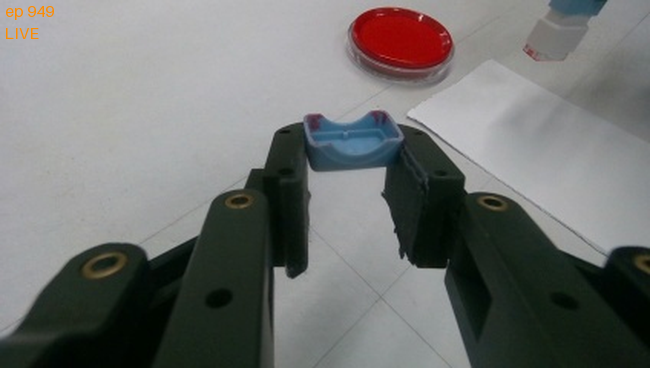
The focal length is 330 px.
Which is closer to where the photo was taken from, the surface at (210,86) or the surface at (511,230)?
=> surface at (511,230)
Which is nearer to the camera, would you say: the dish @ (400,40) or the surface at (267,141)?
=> surface at (267,141)
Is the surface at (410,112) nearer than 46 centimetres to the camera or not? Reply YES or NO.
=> YES.
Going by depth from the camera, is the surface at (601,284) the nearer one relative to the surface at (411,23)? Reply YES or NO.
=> YES.
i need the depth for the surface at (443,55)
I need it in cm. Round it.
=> 24
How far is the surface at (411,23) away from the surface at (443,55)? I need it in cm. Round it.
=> 5
